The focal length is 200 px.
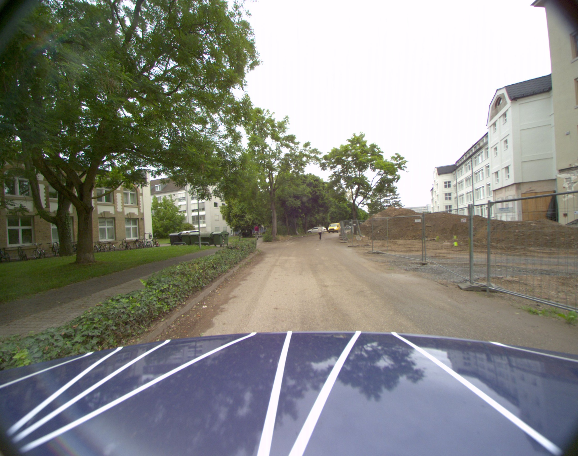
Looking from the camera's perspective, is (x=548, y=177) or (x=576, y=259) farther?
(x=548, y=177)

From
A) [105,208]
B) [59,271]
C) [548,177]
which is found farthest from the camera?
[548,177]

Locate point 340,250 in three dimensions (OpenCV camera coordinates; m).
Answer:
(3.56, 1.39, 14.25)

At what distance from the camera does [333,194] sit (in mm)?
22669

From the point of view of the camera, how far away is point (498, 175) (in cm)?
3201

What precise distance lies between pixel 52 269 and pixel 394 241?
21.3 meters

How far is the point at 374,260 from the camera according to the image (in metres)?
10.1

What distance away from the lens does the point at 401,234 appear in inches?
734

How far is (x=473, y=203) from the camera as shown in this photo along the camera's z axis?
167 feet

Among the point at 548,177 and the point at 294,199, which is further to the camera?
the point at 548,177

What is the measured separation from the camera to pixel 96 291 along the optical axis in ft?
18.1

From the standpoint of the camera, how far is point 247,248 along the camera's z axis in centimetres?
1051

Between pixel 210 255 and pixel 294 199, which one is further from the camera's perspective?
pixel 294 199

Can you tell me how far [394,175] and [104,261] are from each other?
74.2ft

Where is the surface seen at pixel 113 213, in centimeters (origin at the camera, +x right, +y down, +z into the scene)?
(-1732, -164, 1986)

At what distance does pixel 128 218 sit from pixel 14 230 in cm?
757

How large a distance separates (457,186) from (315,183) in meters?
57.4

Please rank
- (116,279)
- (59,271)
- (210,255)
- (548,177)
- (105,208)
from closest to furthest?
1. (116,279)
2. (59,271)
3. (210,255)
4. (105,208)
5. (548,177)

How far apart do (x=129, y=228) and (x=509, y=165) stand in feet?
161

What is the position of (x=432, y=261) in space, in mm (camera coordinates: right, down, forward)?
(6373, 1429, 9122)

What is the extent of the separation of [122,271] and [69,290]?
2.21 m

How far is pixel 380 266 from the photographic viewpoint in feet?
27.7

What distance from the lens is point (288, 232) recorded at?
30965 millimetres
